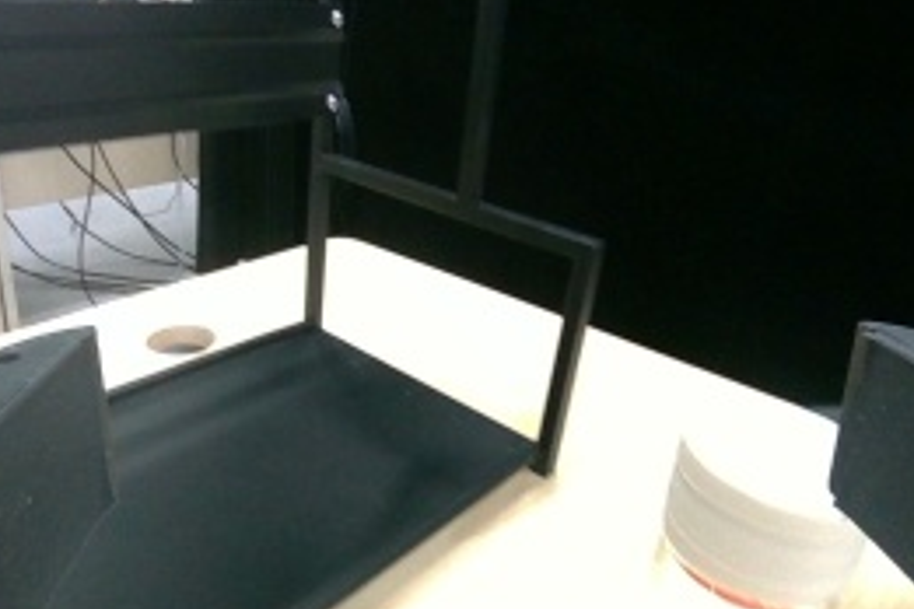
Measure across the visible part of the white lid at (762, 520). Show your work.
Physical size: about 4.3 cm
Opposite edges: (751, 438), (774, 604)
Size in the image = sqrt((774 - 751)^2 + (604 - 438)^2) = 168 px
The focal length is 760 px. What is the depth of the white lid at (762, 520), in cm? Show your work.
Depth = focal length * physical size / size in the image = 760 * 4.3 / 168 = 19.5 cm
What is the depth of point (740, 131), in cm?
102.5
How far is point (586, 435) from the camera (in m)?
0.441
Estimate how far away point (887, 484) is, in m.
0.088
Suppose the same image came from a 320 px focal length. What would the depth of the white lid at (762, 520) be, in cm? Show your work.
Depth = focal length * physical size / size in the image = 320 * 4.3 / 168 = 8.2 cm
